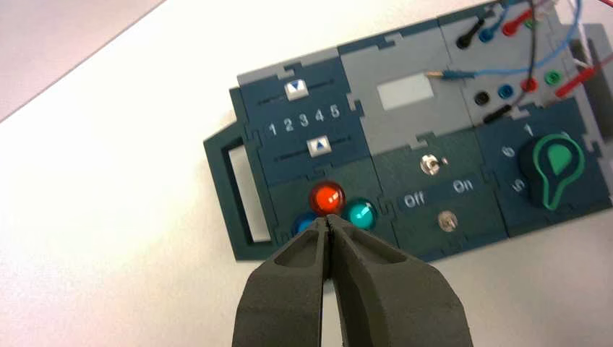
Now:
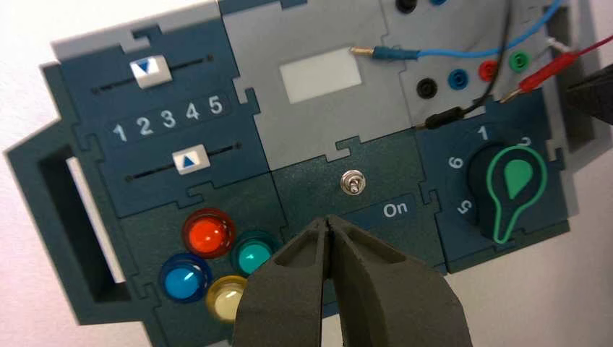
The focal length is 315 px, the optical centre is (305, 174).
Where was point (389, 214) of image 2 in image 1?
[458, 189]
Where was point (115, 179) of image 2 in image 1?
[267, 160]
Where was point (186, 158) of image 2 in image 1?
[318, 142]
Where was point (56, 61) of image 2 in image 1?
[238, 85]
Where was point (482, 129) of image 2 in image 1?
[528, 127]
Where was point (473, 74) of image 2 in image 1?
[517, 87]
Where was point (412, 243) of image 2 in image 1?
[477, 212]
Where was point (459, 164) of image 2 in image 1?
[511, 153]
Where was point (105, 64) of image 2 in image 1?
[266, 87]
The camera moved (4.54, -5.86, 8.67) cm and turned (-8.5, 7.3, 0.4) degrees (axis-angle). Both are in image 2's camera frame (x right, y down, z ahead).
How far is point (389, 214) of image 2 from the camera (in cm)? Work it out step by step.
Same point in image 1: (458, 189)
Lens distortion: small
Corrected for the turn = (458, 189) rotated by (8.5, -7.3, -0.4) degrees = (411, 142)
Disparity in y = 142 - 214 = -72 px
Pixels from centre = 142 - 174 = -32 px
Depth = (focal length × move down - pixels from centre × move ahead) / disparity = (315 × (-5.86) - (-32) × 8.67) / (-72) = (-1845.9 - (-277.44)) / (-72) = -1568.46 / (-72) = 21.8 cm
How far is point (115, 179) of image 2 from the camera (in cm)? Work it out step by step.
Same point in image 1: (267, 160)
Lens distortion: small
Corrected for the turn = (267, 160) rotated by (8.5, -7.3, -0.4) degrees = (224, 112)
Disparity in x = 224 - 115 = 109 px
Pixels from centre = 224 - 305 = -81 px
Depth = (focal length × move right - pixels from centre × move ahead) / disparity = (315 × 4.54 - (-81) × 8.67) / 109 = (1430.1 - (-702.27)) / 109 = 2132.37 / 109 = 19.6 cm
